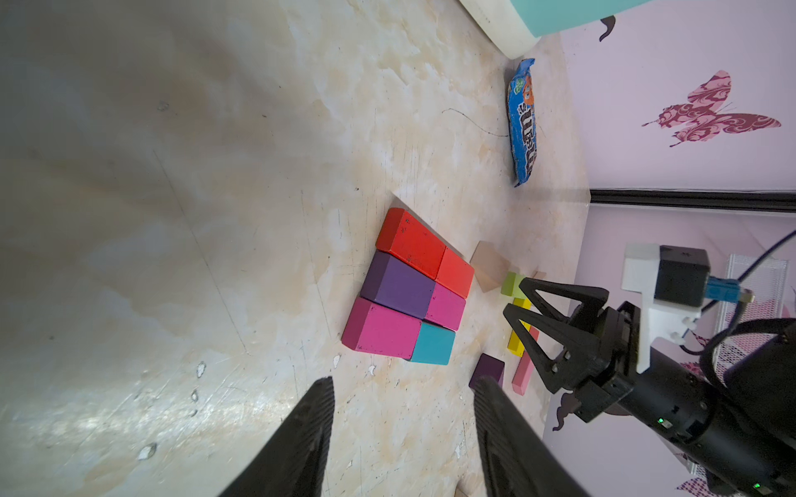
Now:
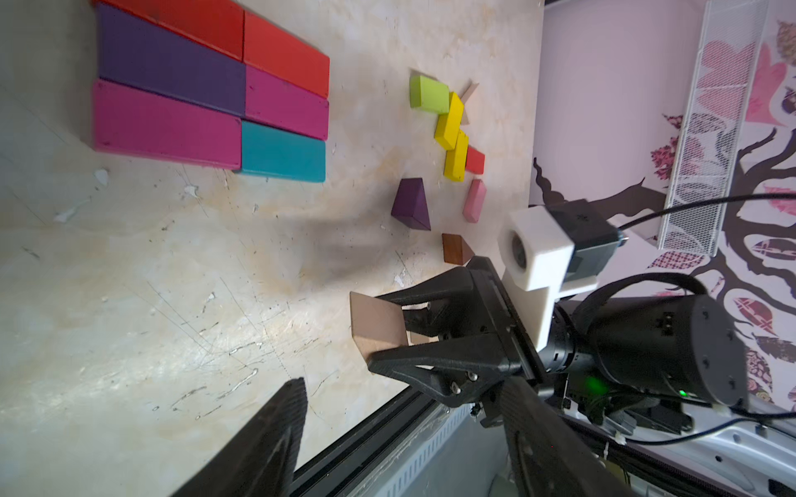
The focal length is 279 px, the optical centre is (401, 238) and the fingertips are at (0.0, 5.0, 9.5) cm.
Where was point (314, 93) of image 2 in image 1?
[461, 296]
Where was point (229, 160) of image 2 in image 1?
[407, 353]
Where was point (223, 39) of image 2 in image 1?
[430, 267]
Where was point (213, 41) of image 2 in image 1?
[426, 269]
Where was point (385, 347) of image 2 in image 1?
out of view
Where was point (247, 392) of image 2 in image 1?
out of view
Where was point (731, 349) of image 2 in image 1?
out of view
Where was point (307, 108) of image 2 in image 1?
[455, 308]
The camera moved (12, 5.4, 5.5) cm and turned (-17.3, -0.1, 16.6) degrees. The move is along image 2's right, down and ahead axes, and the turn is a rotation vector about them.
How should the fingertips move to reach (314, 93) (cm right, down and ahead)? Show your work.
In image 1: (461, 296)
Lens distortion: small
With the camera's turn undone = (461, 296) rotated by (17.3, 0.1, -16.6) degrees = (463, 193)
Parallax in x = 463 - 314 = 149 px
Pixels from centre = 463 - 401 = 62 px
Depth = (focal length * move right - pixels from centre * move ahead) / parallax = (279 * 12 - 62 * 5.5) / 149 = (3348 - 341) / 149 = 3007 / 149 = 20.2 cm
Right of the camera ≈ -6.3 cm
Down from the camera ≈ -9.8 cm
From the fingertips = (right, down, depth) - fingertips = (-6.3, -9.8, 20.2) - (0.0, 5.0, 9.5) = (-6.3, -14.8, 10.7) cm
If I closed now, would that point be between the fingertips? no
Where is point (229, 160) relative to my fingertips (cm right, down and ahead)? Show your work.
In image 1: (407, 353)
Lens distortion: small
With the camera's turn undone = (407, 353) rotated by (17.3, 0.1, -16.6) degrees = (426, 258)
Parallax in x = 426 - 229 = 197 px
Pixels from centre = 426 - 401 = 25 px
Depth = (focal length * move right - pixels from centre * move ahead) / parallax = (279 * 12 - 25 * 5.5) / 197 = (3348 - 137.5) / 197 = 3210.5 / 197 = 16.3 cm
Right of the camera ≈ -10.0 cm
Down from the camera ≈ -4.3 cm
From the fingertips = (right, down, depth) - fingertips = (-10.0, -4.3, 16.3) - (0.0, 5.0, 9.5) = (-10.0, -9.3, 6.8) cm
If I closed now, would that point be between the fingertips? no
